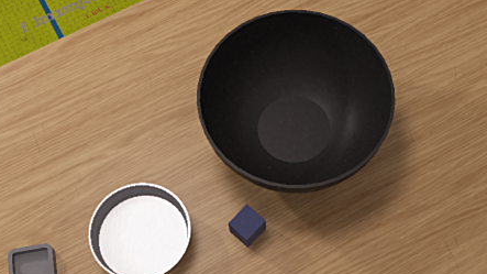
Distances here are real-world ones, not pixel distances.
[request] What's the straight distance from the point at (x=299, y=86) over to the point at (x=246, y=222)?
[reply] 17cm
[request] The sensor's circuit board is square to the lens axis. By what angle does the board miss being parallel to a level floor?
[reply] 24 degrees
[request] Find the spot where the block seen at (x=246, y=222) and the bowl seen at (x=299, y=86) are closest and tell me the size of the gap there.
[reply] 2cm
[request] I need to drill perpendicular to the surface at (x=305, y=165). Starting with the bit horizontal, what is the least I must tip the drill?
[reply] 74 degrees
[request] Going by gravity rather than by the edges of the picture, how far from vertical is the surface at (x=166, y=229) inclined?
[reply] 90 degrees
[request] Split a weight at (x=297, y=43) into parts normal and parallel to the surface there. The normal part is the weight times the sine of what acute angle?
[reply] 28 degrees
